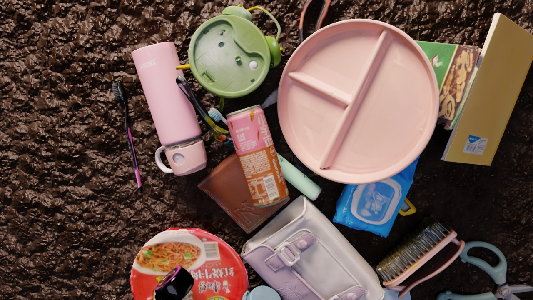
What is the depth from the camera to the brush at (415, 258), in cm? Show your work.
Opposite edges: (387, 290), (451, 227)
Real size across the view ≈ 14.7 cm
Size in the image = √((451 − 387)² + (290 − 227)²) = 90 px
Focal length ≈ 380 px
Depth = focal length × real size / size in the image = 380 × 14.7 / 90 = 62.1 cm
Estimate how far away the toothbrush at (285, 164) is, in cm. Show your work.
Opposite edges: (210, 108), (318, 196)
Real size across the view ≈ 22.6 cm
Size in the image = √((318 − 210)² + (196 − 108)²) = 139 px
Depth = focal length × real size / size in the image = 380 × 22.6 / 139 = 61.8 cm
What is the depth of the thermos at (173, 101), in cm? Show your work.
Opposite edges: (155, 44), (185, 175)
Real size across the view ≈ 20.9 cm
Size in the image = √((185 − 155)² + (175 − 44)²) = 134 px
Depth = focal length × real size / size in the image = 380 × 20.9 / 134 = 59.3 cm
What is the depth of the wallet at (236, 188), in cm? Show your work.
Opposite edges: (216, 166), (269, 217)
Real size across the view ≈ 12.2 cm
Size in the image = √((269 − 216)² + (217 − 166)²) = 74 px
Depth = focal length × real size / size in the image = 380 × 12.2 / 74 = 62.6 cm
